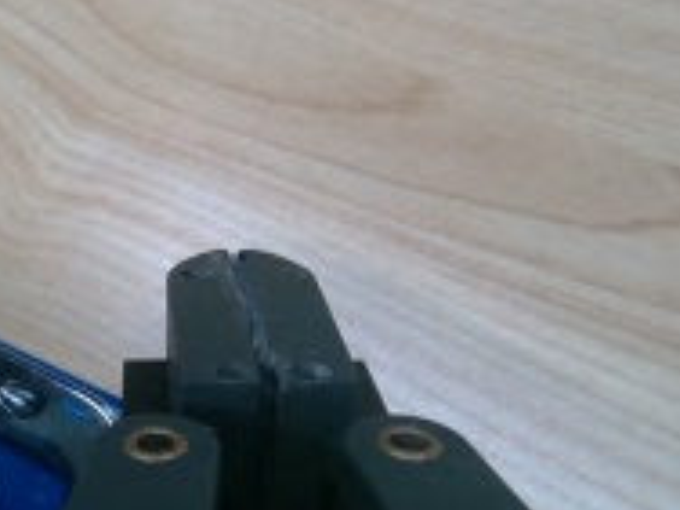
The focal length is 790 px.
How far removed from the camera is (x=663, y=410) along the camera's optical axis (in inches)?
4.03

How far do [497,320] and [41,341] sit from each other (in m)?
0.068

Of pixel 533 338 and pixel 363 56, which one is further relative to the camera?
pixel 363 56

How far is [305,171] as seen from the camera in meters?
0.128

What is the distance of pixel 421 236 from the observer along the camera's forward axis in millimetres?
119

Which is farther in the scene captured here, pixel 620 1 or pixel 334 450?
pixel 620 1

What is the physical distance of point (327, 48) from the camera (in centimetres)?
14.0

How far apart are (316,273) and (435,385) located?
0.024m

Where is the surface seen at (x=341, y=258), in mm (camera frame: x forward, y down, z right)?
(119, 1, 0)

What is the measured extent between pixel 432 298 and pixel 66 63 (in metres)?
0.087

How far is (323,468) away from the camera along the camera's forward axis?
0.077m

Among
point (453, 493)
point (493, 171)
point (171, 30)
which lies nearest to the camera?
point (453, 493)

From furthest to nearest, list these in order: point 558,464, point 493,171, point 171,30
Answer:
point 171,30 → point 493,171 → point 558,464

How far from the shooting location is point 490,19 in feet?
0.452

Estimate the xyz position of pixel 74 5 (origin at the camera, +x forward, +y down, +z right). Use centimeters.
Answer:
(15.8, -5.2, -5.5)

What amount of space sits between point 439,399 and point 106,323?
51mm

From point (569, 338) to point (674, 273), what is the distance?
0.016m

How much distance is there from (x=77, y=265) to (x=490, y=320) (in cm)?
6.4

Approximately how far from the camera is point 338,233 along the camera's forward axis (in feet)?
0.398

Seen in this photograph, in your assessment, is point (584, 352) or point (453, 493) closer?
point (453, 493)

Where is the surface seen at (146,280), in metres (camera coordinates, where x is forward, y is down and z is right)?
(0.122, 0.004, -0.031)

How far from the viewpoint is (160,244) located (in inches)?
4.92

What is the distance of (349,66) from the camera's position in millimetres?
137
